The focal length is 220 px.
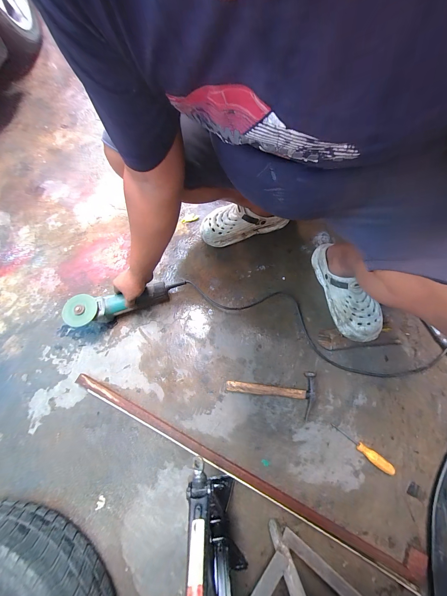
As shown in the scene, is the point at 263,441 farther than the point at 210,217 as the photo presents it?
No

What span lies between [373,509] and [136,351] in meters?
0.705

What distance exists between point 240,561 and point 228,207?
0.910 metres

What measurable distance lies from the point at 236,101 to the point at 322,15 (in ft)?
0.327

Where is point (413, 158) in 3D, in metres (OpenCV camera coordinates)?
(0.206, -0.151, 0.244)

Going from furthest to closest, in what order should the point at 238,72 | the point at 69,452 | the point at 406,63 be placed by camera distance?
the point at 69,452, the point at 238,72, the point at 406,63

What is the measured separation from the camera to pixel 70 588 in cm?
42.4

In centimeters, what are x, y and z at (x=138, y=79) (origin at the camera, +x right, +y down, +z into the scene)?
(-9.0, -23.0, 23.6)

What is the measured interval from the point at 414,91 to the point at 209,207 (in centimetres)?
70.0

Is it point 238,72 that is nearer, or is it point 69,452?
point 238,72

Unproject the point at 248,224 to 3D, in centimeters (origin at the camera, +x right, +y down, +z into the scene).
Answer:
(7.9, -23.1, 70.3)

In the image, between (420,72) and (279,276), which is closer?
(420,72)

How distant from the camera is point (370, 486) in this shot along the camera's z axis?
539mm

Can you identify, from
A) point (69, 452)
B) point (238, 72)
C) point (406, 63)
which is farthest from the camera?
point (69, 452)

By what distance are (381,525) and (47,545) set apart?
717 mm

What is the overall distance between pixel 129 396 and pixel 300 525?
0.512m

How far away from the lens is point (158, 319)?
2.236 ft

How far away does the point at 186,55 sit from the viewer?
198 millimetres

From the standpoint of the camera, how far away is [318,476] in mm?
550

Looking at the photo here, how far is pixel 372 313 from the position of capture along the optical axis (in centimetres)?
59.3

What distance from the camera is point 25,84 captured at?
115.1 cm

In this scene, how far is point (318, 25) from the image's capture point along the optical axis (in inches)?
5.73

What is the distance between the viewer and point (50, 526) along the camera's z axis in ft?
1.589
